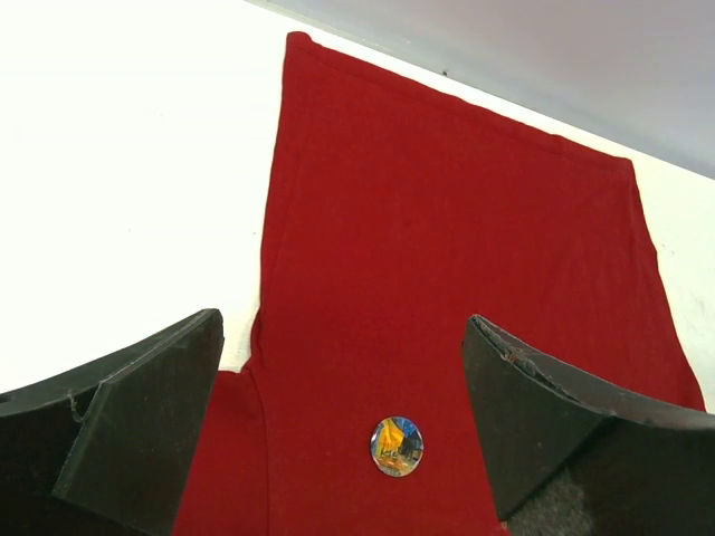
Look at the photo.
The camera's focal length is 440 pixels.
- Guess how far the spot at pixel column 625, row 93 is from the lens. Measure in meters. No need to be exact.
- Roughly 0.60 meters
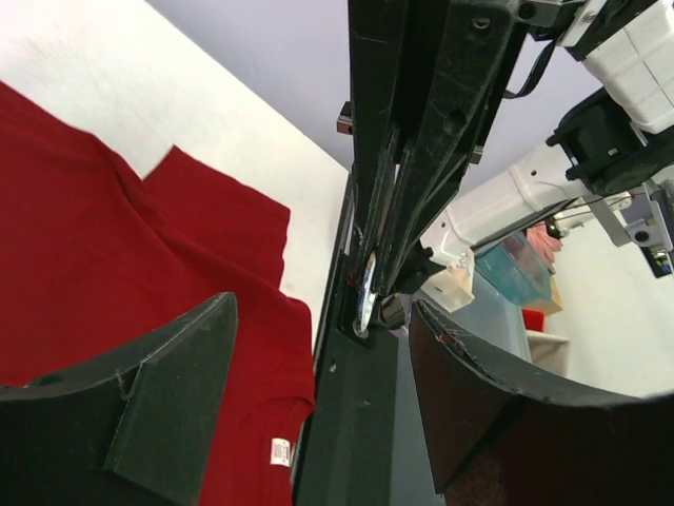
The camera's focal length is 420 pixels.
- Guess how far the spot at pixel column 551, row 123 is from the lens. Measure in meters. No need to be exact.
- Roughly 0.74 meters
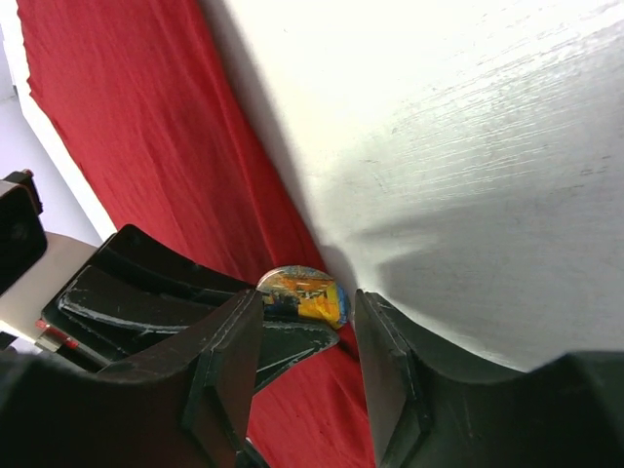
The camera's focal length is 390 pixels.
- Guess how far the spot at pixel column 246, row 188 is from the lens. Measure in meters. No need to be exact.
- Roughly 0.19 meters
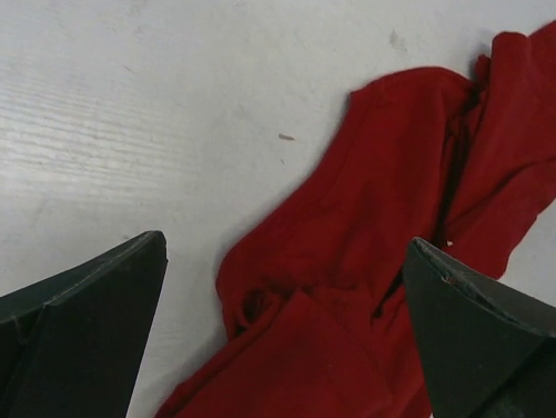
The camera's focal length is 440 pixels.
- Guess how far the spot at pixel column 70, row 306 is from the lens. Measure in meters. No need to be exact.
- Roughly 0.09 meters
